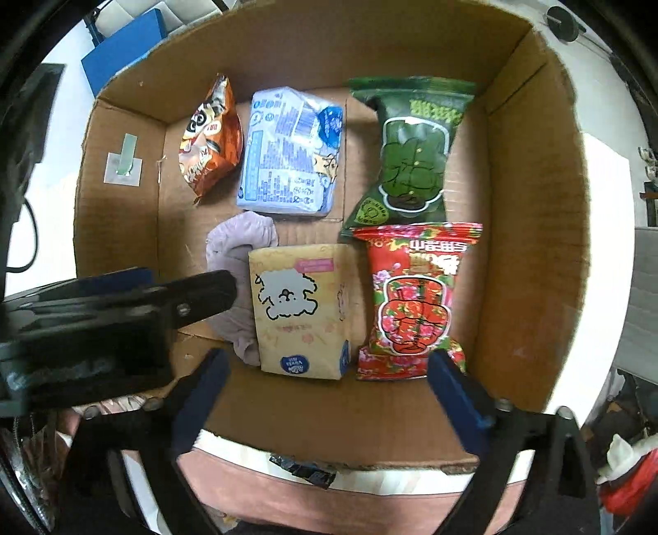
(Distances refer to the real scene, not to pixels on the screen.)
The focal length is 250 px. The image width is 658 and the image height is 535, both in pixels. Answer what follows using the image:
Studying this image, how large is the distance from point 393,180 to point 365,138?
56 mm

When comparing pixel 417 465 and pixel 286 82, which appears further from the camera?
pixel 286 82

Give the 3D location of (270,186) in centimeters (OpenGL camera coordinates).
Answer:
(-3.6, 5.8, -14.8)

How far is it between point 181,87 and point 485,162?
246mm

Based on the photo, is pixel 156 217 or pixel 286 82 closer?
pixel 286 82

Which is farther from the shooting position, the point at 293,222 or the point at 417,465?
the point at 293,222

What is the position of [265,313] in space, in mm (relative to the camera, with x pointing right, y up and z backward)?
(-41, -22, -160)

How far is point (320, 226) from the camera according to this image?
17.2cm

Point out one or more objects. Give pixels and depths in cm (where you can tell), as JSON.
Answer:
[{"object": "cardboard box", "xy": [530, 247]}, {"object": "light blue tissue pack", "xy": [292, 152], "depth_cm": 14.2}, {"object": "red packet", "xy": [415, 301]}, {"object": "green packet", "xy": [411, 152], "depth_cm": 12.0}, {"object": "orange snack bag", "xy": [210, 136], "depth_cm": 13.6}, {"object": "lilac cloth", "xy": [235, 255], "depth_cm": 15.9}]

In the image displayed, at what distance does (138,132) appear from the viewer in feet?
0.509

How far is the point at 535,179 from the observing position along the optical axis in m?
0.110

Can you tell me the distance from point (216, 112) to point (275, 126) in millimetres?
45

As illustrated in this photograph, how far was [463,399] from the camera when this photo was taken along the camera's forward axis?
0.074 m

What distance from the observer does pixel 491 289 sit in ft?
0.541

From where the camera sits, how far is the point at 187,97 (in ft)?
0.489

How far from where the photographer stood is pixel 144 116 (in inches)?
6.05

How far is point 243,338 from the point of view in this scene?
0.557 ft
